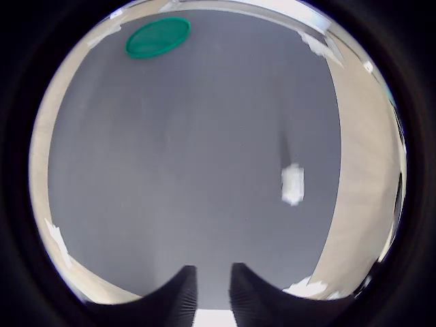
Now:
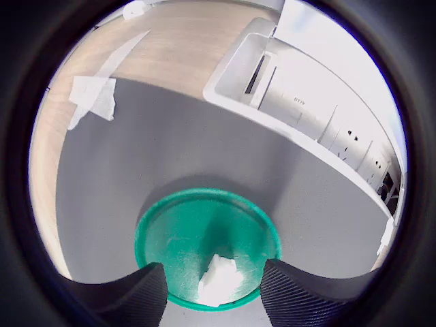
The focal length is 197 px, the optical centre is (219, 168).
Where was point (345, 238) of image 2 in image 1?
[232, 24]
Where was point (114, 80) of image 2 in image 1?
[119, 25]
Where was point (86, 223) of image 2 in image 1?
[96, 63]
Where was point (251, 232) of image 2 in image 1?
[173, 25]
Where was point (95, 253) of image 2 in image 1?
[94, 74]
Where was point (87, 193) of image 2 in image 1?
[102, 51]
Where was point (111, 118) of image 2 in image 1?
[120, 30]
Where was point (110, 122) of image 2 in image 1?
[119, 31]
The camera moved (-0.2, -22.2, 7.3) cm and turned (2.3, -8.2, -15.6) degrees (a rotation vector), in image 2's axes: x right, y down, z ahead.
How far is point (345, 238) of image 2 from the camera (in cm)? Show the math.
In image 1: (232, 24)
Lens distortion: too large to triangulate
Depth ≈ 9.8 cm
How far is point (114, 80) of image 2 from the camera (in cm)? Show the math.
In image 1: (119, 25)
Lens distortion: too large to triangulate
Depth ≈ 10.6 cm
